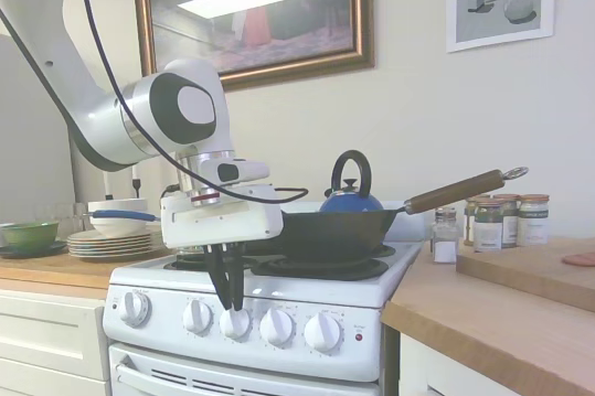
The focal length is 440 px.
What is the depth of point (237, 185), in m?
0.571
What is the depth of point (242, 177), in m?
0.559
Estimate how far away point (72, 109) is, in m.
0.540
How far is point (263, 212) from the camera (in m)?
0.561
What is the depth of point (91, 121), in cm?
54.0
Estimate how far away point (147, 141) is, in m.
0.520
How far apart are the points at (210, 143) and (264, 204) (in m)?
0.112
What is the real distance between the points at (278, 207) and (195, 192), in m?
0.119
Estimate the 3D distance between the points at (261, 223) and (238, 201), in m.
0.046
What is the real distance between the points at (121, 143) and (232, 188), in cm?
14.8
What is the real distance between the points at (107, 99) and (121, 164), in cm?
8.4
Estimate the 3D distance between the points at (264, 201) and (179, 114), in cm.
15.0
